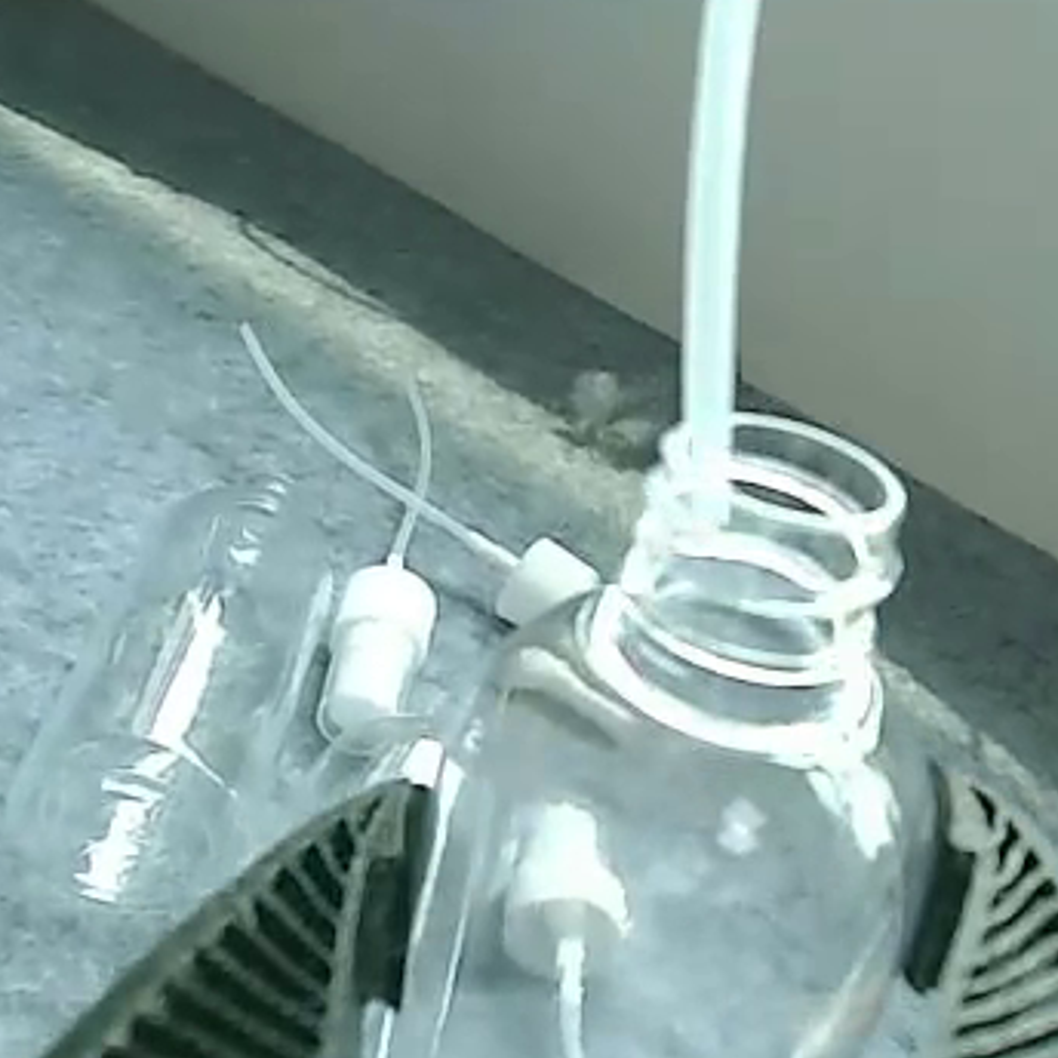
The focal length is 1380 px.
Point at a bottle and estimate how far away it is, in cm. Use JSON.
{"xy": [173, 711], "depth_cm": 29.0}
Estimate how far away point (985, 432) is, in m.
0.473
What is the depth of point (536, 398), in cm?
45.4
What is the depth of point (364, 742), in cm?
29.4
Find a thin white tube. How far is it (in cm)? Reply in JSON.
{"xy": [342, 453], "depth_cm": 38.9}
